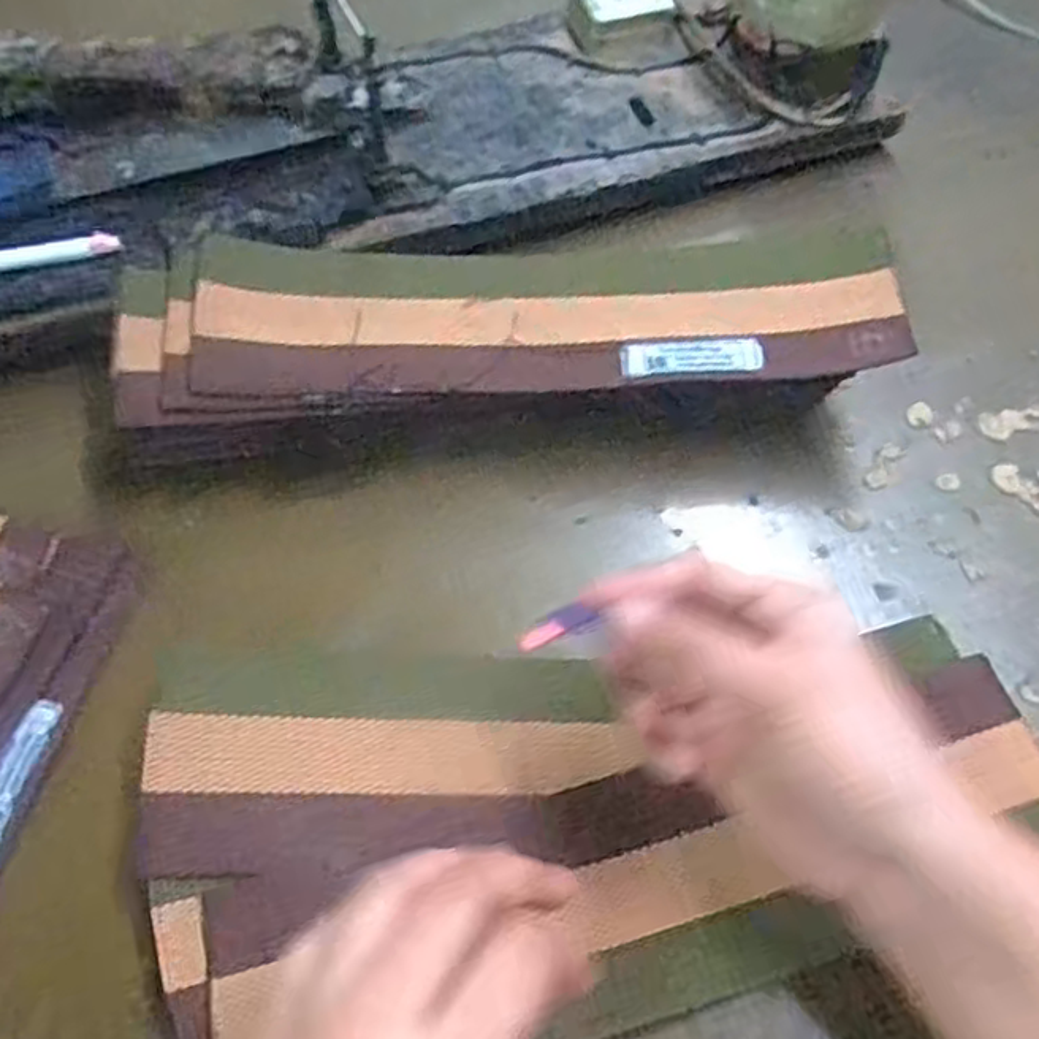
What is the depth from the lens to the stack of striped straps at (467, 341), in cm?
40.6
